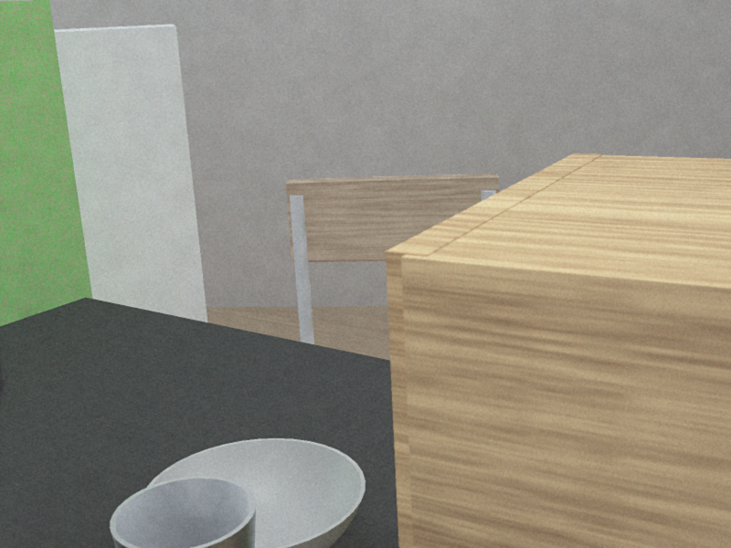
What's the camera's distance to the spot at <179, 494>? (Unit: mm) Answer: 550mm.
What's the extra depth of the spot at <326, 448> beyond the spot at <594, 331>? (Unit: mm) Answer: 439mm.
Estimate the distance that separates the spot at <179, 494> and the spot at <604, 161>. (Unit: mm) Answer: 324mm.
